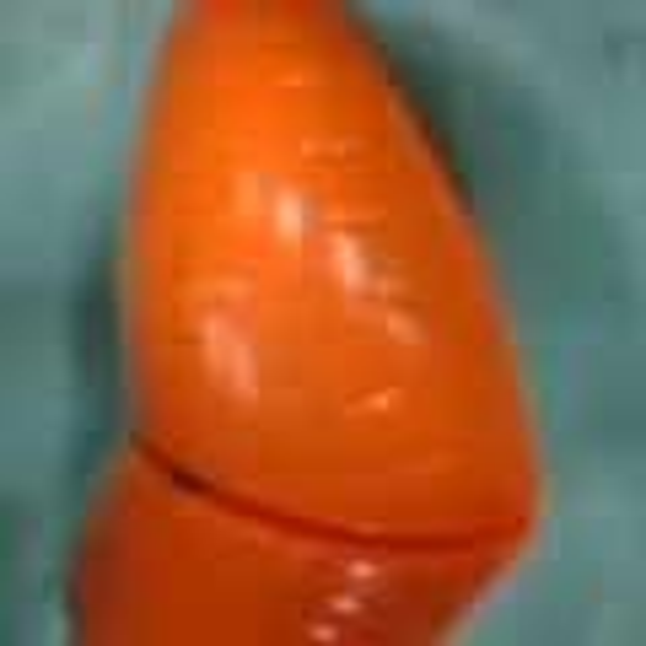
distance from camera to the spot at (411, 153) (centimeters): 6
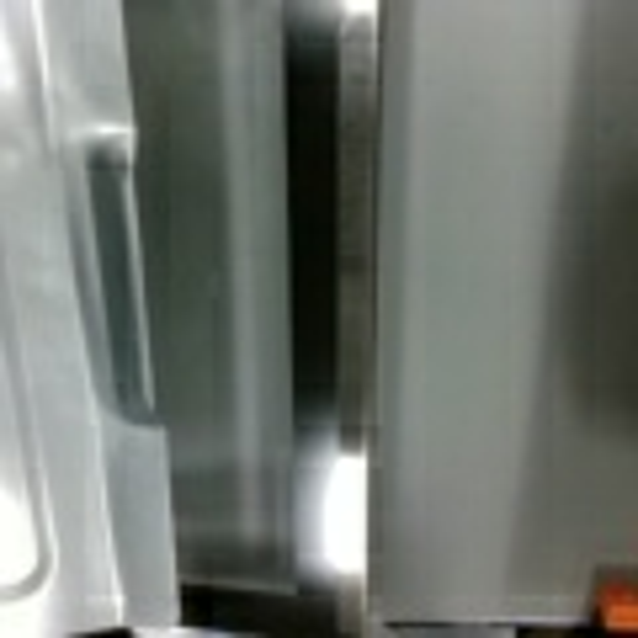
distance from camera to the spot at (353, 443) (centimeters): 30
